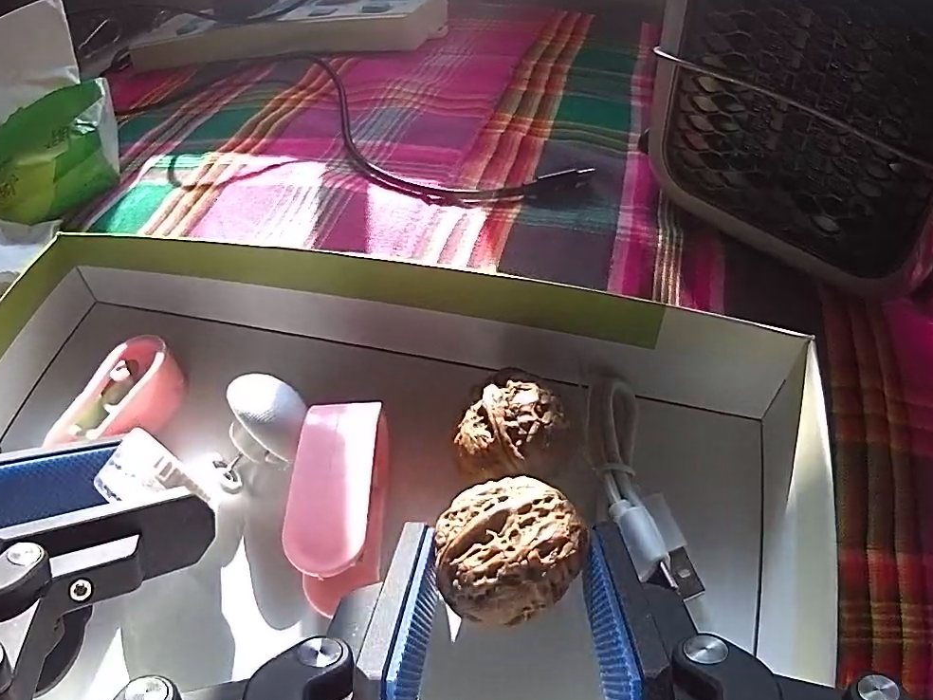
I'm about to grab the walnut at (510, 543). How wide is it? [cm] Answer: 2.9 cm wide.
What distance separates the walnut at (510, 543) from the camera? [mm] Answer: Approximately 105 mm.
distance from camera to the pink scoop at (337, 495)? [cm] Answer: Around 11.3 cm.
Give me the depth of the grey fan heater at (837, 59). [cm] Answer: About 12.8 cm from the camera.
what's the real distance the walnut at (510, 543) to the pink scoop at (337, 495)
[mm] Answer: Approximately 37 mm.
